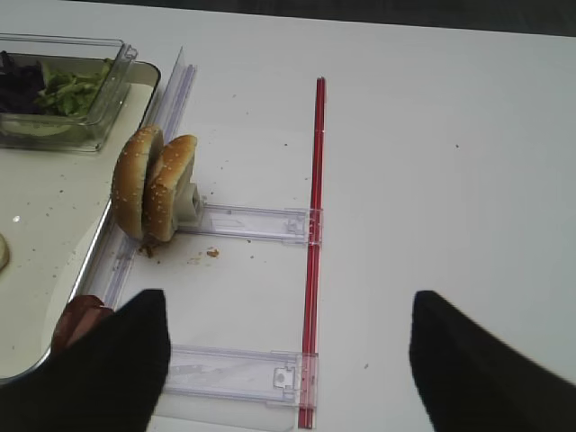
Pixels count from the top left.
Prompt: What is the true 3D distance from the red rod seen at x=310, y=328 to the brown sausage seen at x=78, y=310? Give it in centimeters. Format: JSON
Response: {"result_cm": 16.9}

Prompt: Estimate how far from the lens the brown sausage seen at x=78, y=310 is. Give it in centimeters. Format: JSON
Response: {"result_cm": 29.3}

